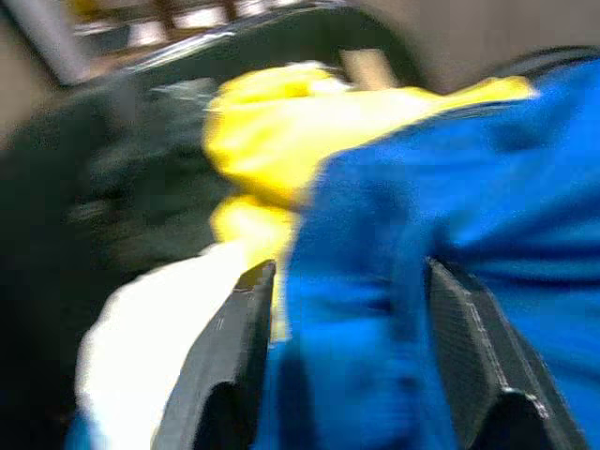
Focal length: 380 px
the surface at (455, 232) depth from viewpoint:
0.10 meters
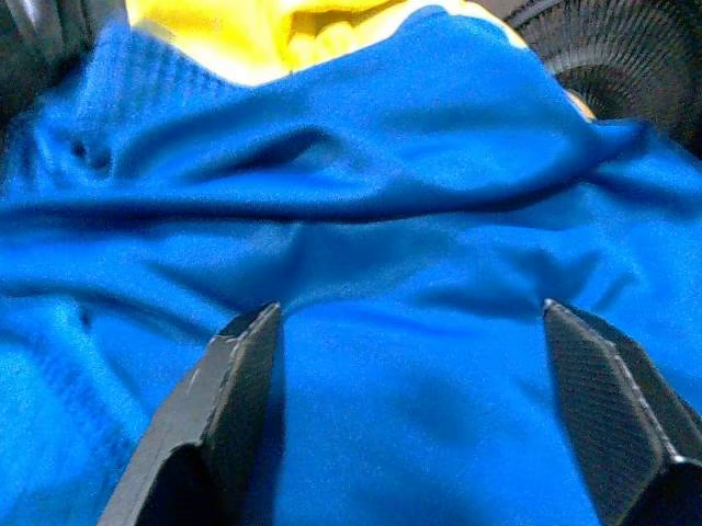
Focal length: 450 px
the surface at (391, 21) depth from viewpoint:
0.15 meters
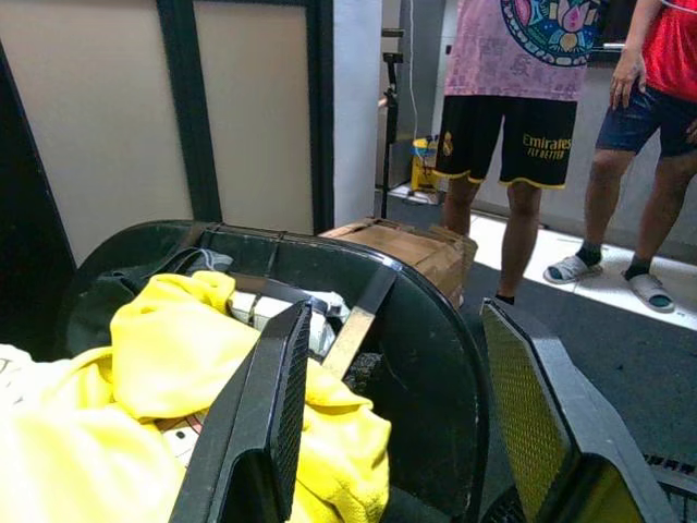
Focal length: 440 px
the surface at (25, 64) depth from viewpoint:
0.62 meters
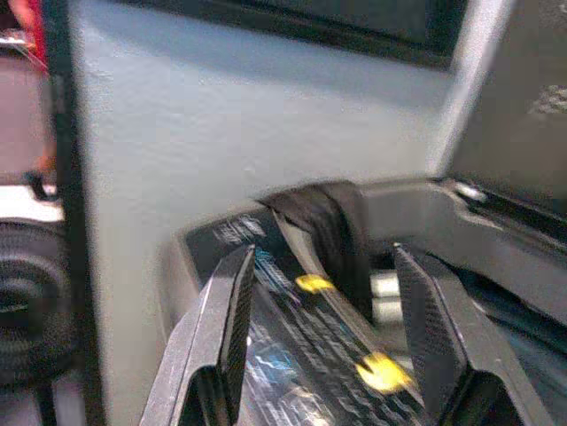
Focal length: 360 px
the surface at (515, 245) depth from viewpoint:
0.43 meters
